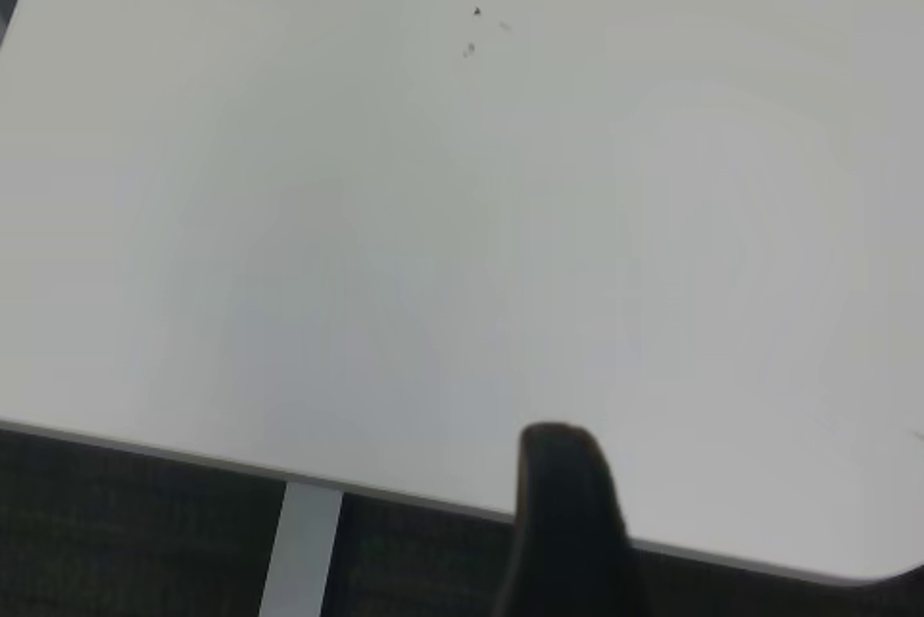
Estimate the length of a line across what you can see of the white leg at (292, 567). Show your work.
Physical size: about 6.8 cm
Opposite edges: (270, 563), (326, 574)
Apparent size = sqrt((326 - 270)^2 + (574 - 563)^2) = 57 px
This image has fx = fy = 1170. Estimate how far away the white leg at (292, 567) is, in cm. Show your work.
Distance from the camera = focal length * physical size / apparent size = 1170 * 6.8 / 57 = 139.6 cm
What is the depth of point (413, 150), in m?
0.534
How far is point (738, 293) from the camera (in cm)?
50.3
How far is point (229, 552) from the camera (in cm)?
140.2
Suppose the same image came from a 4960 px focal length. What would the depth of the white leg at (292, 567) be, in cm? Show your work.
Distance from the camera = focal length * physical size / apparent size = 4960 * 6.8 / 57 = 591.7 cm
